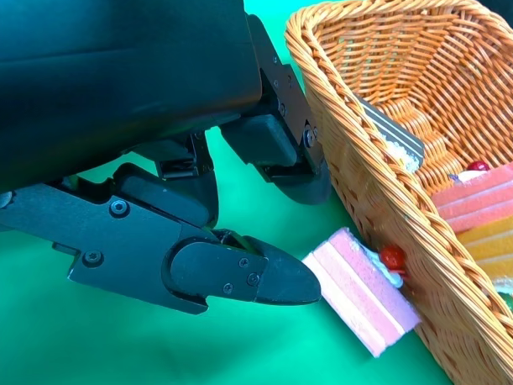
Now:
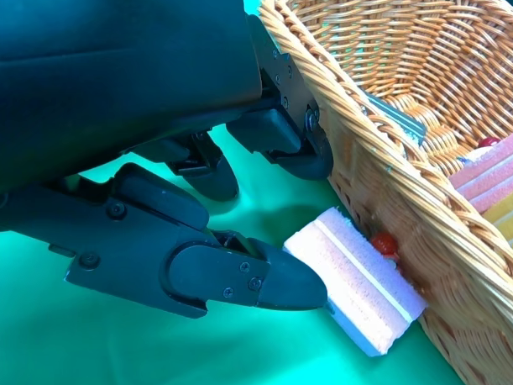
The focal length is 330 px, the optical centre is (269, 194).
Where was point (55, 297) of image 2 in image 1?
[104, 304]
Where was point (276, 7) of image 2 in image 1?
[302, 36]
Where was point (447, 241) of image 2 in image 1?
[444, 277]
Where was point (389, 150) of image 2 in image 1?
[405, 199]
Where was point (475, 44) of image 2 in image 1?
[472, 58]
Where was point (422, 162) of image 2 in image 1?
[431, 212]
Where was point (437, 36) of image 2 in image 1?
[439, 47]
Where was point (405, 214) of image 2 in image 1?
[409, 241]
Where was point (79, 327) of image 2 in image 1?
[128, 330]
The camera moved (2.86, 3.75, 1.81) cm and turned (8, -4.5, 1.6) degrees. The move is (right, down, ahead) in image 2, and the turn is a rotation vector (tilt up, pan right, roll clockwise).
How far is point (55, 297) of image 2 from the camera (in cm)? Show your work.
Match in image 1: (104, 304)
Lens distortion: small
Without the rotation = (104, 304) rotated by (-8, 4.5, -1.6) degrees = (131, 357)
Shift in x = 131 − 55 = 76 px
Pixels from centre = 131 − 269 = -138 px
Depth = (focal length × move right − pixels from centre × move ahead) / shift = (330 × 2.86 − (-138) × 1.81) / 76 = (943.8 − (-249.78)) / 76 = 1193.58 / 76 = 15.7 cm
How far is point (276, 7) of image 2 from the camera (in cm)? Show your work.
Match in image 1: (302, 36)
Lens distortion: small
Without the rotation = (302, 36) rotated by (-8, 4.5, -1.6) degrees = (322, 87)
Shift in y = 87 − 7 = 80 px
Pixels from centre = 87 − 194 = -107 px
Depth = (focal length × move down − pixels from centre × move ahead) / shift = (330 × 3.75 − (-107) × 1.81) / 80 = (1237.5 − (-193.67)) / 80 = 1431.17 / 80 = 17.9 cm
